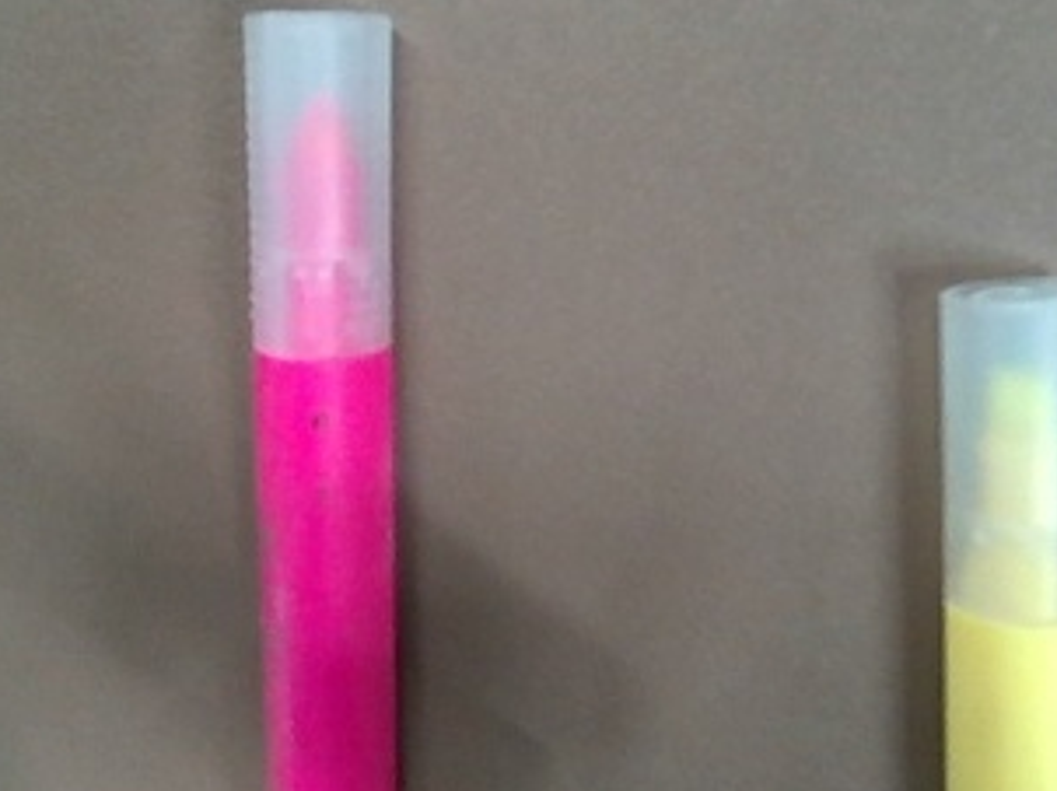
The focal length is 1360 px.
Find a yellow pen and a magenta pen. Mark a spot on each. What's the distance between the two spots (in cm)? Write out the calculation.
Yellow pen: pixel (1016, 337), depth ≈ 13.9 cm
Magenta pen: pixel (316, 68), depth ≈ 13.9 cm
Difference in the image plane ≈ 7.7 cm
Depth difference = 13.9 - 13.9 = 0.0 cm
Straight-line distance = √(difference in the image plane² + depth difference²) = √(7.7² + 0.0²) = 7.7 cm
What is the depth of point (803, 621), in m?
0.158
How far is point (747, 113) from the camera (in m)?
0.144
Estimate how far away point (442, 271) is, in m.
0.151
